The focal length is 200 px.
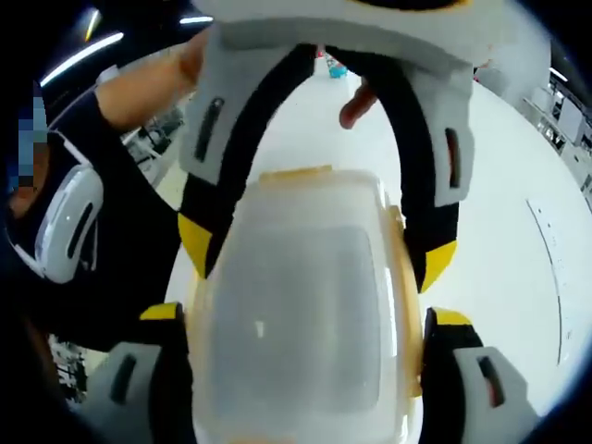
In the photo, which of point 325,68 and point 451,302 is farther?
point 325,68

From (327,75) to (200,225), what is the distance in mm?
759

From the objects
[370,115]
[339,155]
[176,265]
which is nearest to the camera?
[176,265]

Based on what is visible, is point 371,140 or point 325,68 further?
point 325,68

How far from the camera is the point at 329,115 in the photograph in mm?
354

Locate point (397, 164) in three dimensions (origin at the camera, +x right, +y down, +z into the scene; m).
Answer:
(0.128, -0.085, 0.243)

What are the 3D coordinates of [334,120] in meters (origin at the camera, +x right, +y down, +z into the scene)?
(0.055, -0.202, 0.337)

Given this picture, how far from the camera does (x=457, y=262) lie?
0.507ft

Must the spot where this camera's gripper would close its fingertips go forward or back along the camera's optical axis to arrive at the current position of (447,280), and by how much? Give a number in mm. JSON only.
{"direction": "forward", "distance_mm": 21}

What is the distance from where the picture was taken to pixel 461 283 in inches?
5.59

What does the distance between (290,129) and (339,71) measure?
1.440 ft

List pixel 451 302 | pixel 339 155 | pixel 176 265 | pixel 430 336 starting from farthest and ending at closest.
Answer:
pixel 339 155, pixel 176 265, pixel 451 302, pixel 430 336

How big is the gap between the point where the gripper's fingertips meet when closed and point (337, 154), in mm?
219

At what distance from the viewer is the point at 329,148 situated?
11.25 inches

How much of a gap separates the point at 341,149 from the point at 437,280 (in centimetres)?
22.5

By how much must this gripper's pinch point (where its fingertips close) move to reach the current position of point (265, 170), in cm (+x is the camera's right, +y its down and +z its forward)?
(-7.4, -13.8, 15.6)

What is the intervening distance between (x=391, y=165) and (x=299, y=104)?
0.305 meters

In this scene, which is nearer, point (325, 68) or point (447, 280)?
point (447, 280)

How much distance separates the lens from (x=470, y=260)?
0.151 m

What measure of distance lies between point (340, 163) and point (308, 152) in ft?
0.196

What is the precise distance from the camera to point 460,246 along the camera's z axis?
162 millimetres

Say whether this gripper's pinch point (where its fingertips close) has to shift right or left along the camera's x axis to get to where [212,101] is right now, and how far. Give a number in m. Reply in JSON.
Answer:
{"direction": "left", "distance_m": 0.045}

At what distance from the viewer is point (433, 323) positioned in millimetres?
78

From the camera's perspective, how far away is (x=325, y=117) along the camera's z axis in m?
0.350

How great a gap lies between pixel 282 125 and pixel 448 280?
384 millimetres

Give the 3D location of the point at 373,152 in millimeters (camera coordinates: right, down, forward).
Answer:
(100, -109, 266)

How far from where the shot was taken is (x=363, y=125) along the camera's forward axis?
0.313 metres
